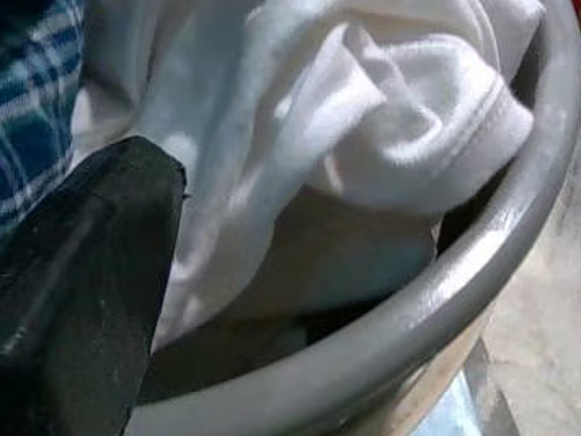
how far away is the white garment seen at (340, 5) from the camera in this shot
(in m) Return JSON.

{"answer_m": 0.130}

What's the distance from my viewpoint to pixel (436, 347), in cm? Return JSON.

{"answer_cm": 13.9}

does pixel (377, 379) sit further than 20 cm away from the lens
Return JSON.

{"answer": false}

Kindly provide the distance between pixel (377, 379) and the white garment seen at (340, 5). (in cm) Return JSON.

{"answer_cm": 7.5}

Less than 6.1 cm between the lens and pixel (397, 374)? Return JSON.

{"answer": false}

